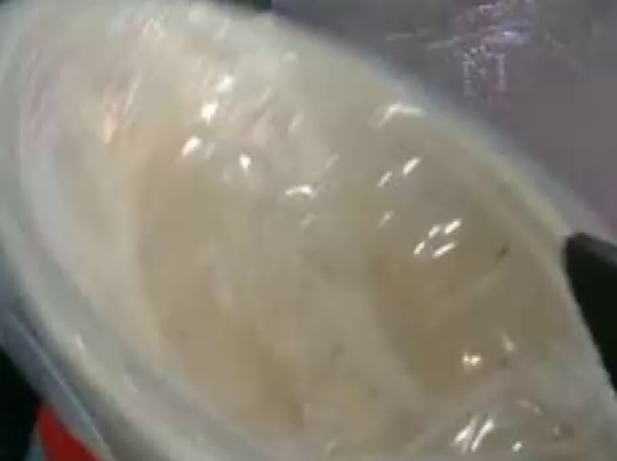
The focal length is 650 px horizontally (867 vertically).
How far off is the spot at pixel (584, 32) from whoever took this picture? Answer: Roughly 29.0 cm.
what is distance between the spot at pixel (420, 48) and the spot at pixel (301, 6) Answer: ~5.7 cm
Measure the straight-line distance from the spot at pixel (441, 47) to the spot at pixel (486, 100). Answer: Somewhere around 2.9 cm.
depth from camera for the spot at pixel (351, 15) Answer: Close to 30.5 cm.
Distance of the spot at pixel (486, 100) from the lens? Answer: Close to 30.9 cm.
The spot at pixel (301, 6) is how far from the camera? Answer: That's 30.3 cm.
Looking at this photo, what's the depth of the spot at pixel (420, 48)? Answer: It's about 30.5 cm away.
